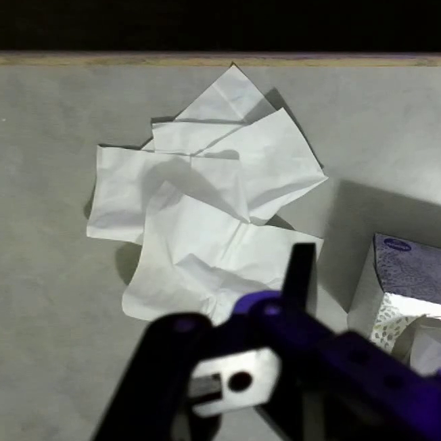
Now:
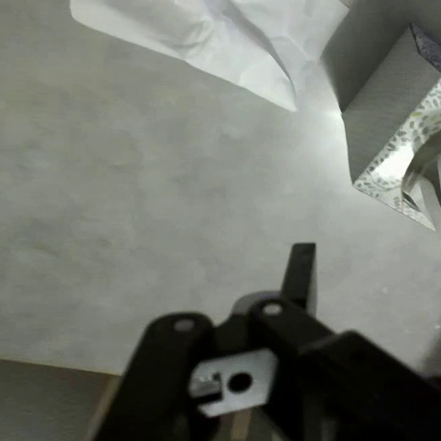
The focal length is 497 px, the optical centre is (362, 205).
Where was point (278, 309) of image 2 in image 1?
on the gripper
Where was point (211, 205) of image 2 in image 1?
hidden
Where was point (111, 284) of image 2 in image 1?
out of view
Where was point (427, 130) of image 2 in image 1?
[391, 336]
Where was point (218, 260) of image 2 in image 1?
out of view
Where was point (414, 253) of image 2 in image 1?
out of view
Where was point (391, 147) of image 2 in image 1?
hidden
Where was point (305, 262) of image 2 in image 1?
on the gripper
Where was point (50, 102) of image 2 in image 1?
hidden
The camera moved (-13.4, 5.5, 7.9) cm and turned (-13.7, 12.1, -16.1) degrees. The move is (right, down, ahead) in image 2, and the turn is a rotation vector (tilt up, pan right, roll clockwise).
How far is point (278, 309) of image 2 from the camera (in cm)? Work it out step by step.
In image 1: it moves with the camera, so can't triangulate
Depth by eye ≈ 11.3 cm
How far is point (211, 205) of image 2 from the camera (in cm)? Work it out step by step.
In image 1: hidden, so can't triangulate
Depth by eye ≈ 55.2 cm
